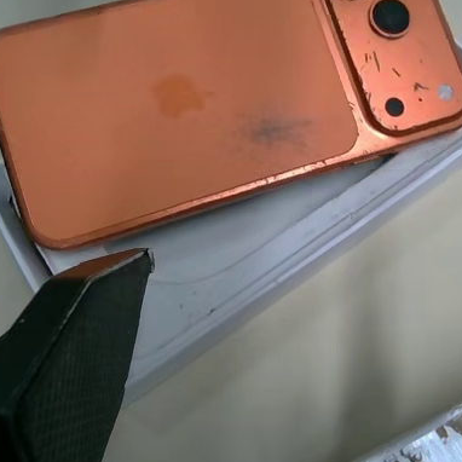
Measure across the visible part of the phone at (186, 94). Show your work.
Physical size ≈ 15.1 cm
Edges: (2, 150), (442, 17)
Size in the image = sqrt((442 - 2)^2 + (150 - 17)^2) = 460 px
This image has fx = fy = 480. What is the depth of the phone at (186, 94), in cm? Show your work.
Distance from the camera = focal length * physical size / size in the image = 480 * 15.1 / 460 = 15.8 cm
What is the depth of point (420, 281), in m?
0.165
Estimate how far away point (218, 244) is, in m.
0.165
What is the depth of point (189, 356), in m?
0.154
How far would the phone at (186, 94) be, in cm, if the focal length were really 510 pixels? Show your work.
Distance from the camera = focal length * physical size / size in the image = 510 * 15.1 / 460 = 16.7 cm
